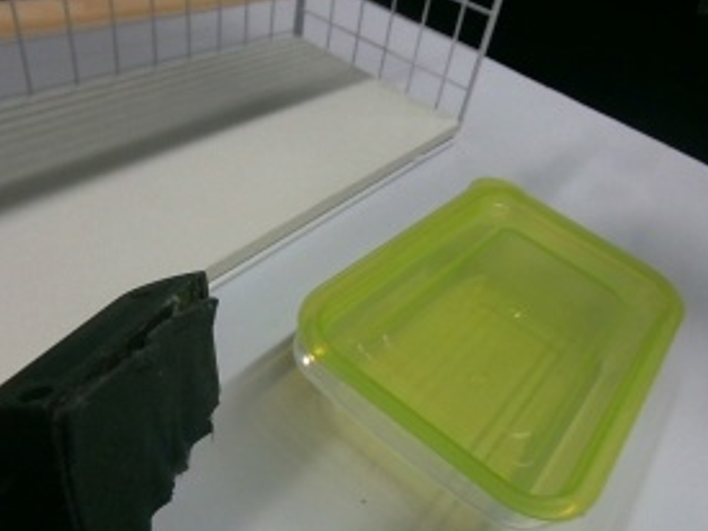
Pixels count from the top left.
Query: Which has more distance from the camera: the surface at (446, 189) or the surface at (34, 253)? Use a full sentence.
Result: Looking at the surface at (34, 253) and the surface at (446, 189), the one further back is the surface at (446, 189).
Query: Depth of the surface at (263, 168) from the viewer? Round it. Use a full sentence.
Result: From the lens, the surface at (263, 168) is about 31 cm away.
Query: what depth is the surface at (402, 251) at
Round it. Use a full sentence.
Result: The distance between the lens and the surface at (402, 251) is 23 cm.
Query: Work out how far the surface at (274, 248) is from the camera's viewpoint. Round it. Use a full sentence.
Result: In this image, the depth of the surface at (274, 248) is roughly 28 cm.
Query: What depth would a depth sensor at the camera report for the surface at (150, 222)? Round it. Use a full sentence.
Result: As far as I can tell, the surface at (150, 222) is 26 cm from the camera.
